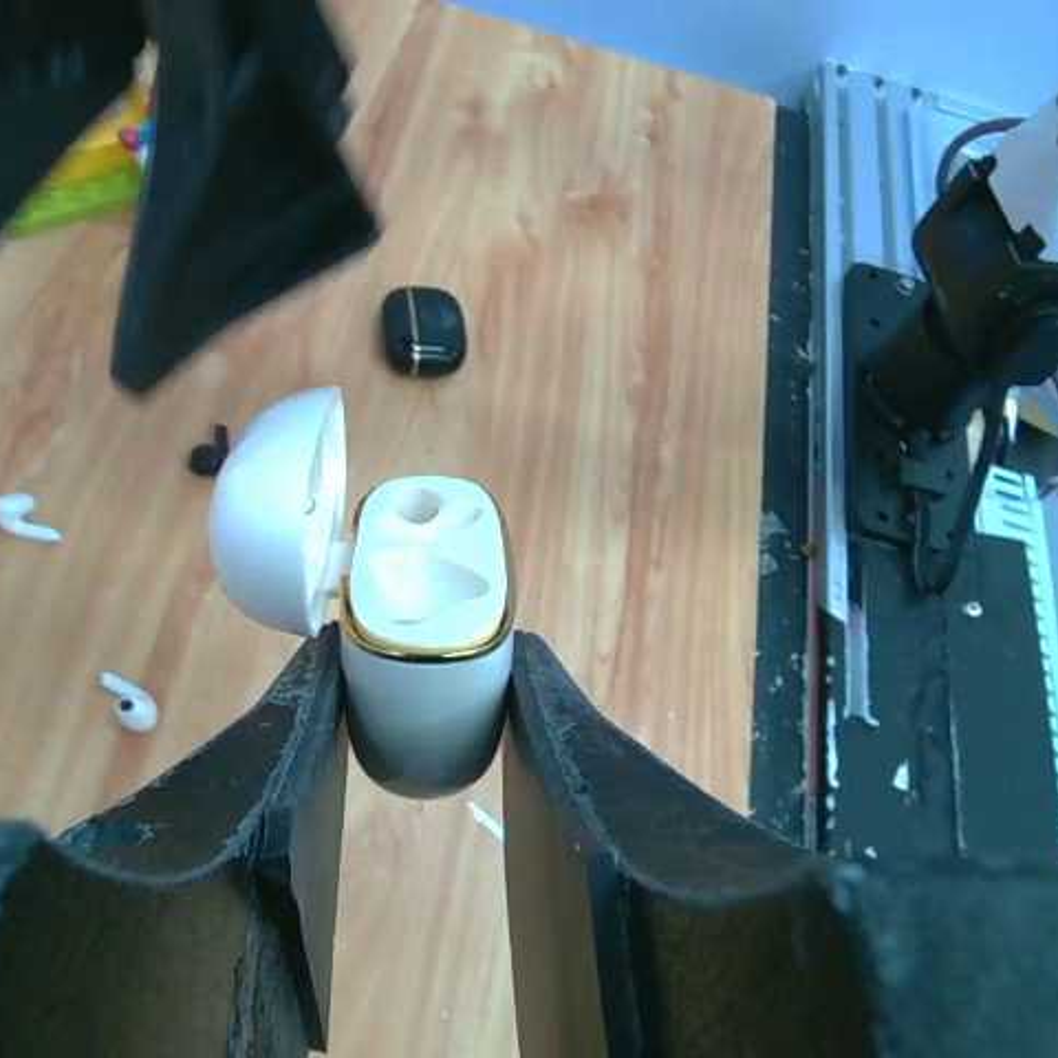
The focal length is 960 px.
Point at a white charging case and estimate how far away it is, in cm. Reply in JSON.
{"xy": [411, 567], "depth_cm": 11.7}
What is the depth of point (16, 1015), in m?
0.03
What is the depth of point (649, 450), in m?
0.51
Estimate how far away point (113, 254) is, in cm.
50.8
